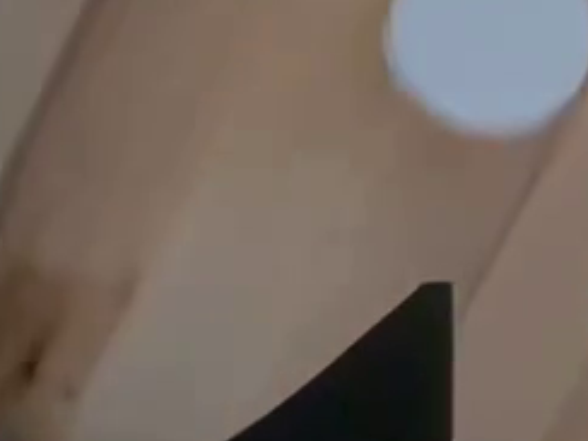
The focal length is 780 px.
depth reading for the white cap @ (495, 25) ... 16.6cm
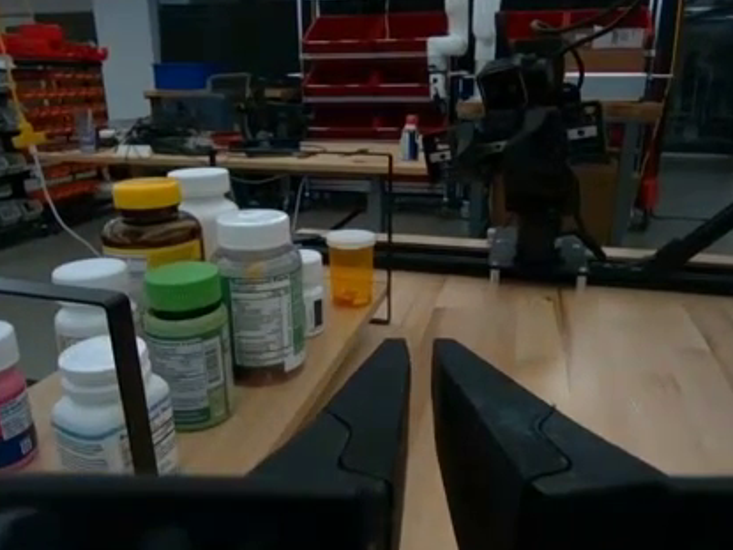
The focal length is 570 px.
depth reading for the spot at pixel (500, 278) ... 77.1cm
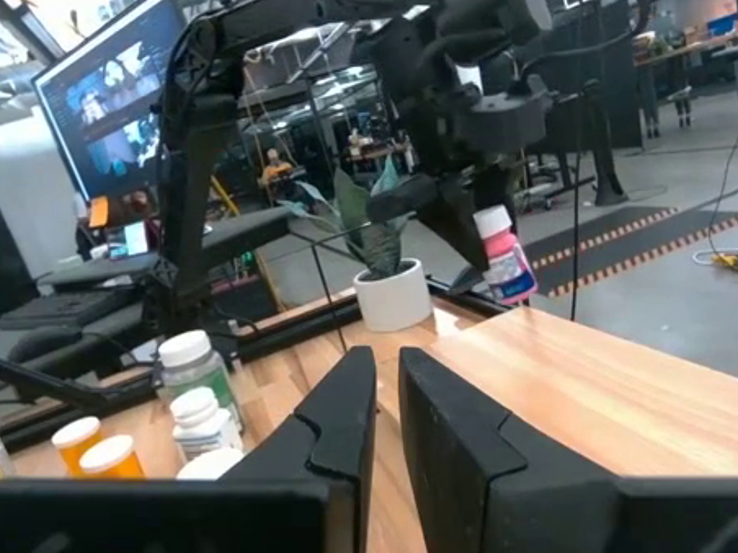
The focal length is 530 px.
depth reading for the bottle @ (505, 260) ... 45.0cm
